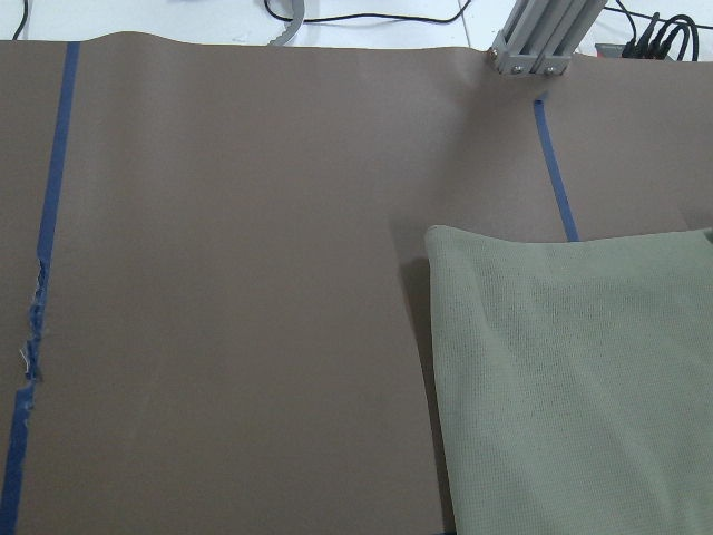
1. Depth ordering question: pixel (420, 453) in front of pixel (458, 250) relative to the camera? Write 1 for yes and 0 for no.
1
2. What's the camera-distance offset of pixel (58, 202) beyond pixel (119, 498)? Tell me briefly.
69mm.
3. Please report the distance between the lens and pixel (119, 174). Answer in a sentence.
Its depth is about 388mm.
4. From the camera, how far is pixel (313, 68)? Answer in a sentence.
I'd say 455mm.
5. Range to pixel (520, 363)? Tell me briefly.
Approximately 369mm.
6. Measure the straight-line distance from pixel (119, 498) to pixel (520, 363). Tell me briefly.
Roughly 272mm in a straight line.
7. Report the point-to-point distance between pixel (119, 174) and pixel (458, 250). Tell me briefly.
260mm or so.
